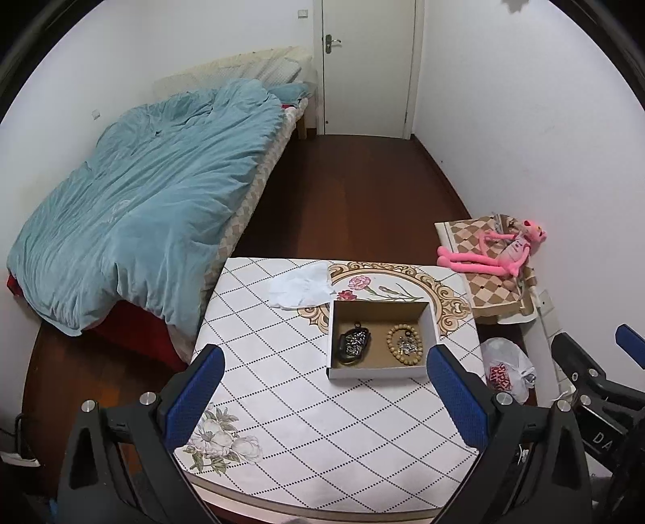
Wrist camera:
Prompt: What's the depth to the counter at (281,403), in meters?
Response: The counter at (281,403) sits about 0.372 m away.

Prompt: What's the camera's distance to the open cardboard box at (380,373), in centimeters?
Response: About 36.0 cm.

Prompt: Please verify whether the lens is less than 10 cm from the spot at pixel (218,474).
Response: Nope

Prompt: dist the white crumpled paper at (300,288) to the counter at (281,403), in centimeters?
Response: I get 23.3 cm.

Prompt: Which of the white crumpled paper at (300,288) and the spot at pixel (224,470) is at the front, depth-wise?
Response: The spot at pixel (224,470) is nearer the lens.

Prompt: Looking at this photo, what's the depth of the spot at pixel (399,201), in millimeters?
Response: Approximately 1460 mm.

